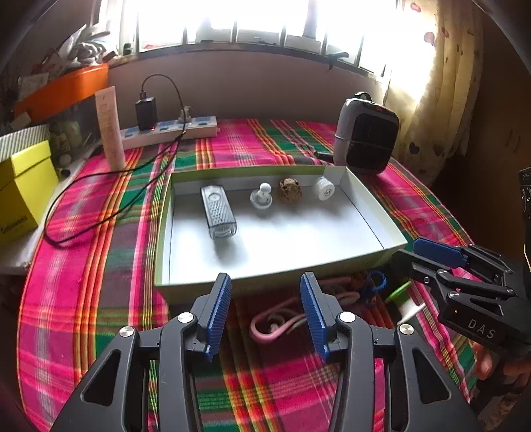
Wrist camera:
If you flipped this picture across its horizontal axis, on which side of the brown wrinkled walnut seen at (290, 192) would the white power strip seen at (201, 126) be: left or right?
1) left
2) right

1

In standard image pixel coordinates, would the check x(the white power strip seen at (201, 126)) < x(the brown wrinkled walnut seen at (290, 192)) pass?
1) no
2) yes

2

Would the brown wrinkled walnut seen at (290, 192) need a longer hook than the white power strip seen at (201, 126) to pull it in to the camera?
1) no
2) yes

1

